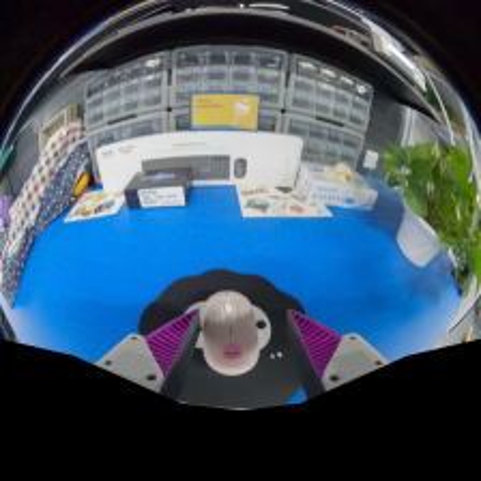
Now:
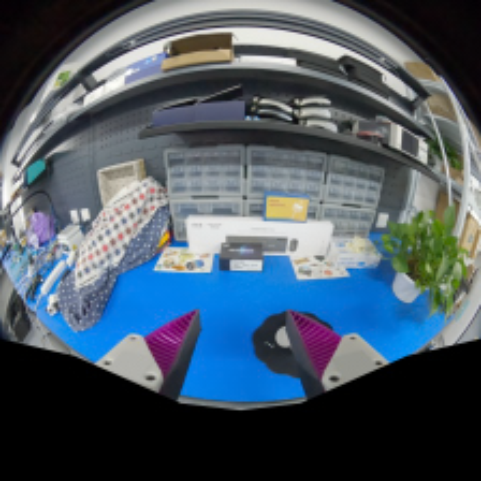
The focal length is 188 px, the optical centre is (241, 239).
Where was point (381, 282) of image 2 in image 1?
[380, 231]
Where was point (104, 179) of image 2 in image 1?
[44, 138]
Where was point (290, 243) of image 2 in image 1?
[235, 165]
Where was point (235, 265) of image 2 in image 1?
[145, 197]
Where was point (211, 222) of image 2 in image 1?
[123, 146]
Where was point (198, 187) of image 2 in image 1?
[115, 110]
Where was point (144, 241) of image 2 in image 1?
[58, 188]
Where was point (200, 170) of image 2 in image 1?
[117, 89]
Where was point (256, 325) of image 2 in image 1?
[152, 295]
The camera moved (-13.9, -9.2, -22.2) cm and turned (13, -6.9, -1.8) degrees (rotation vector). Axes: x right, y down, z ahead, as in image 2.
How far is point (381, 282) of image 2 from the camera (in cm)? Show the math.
Match in image 1: (380, 231)
Lens distortion: too large to triangulate
Depth ~ 55.5 cm
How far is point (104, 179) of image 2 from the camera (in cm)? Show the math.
Match in image 1: (44, 138)
Lens distortion: too large to triangulate
Depth ~ 72.4 cm
